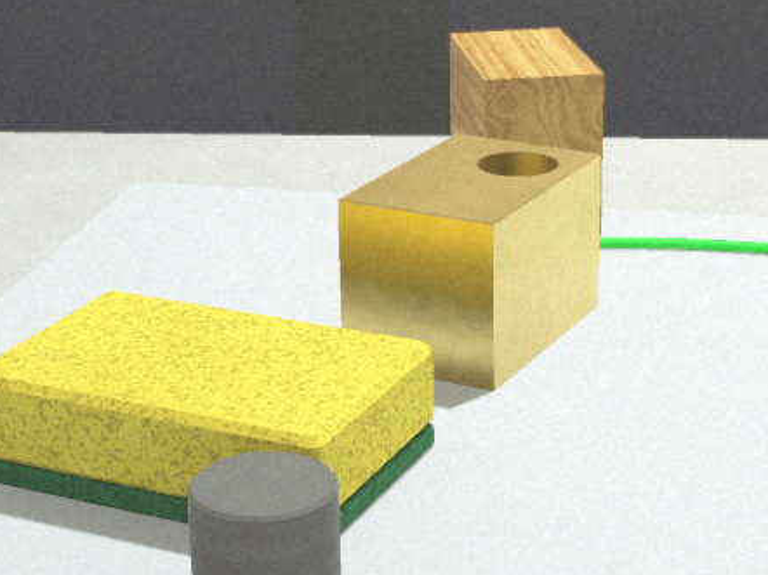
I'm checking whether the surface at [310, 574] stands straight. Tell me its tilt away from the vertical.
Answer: 0°
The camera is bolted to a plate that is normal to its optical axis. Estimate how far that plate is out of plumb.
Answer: 21°
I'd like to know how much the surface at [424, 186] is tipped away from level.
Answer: 0°
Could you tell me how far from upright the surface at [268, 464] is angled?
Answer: 90°
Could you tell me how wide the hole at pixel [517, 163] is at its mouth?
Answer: 2.4 centimetres
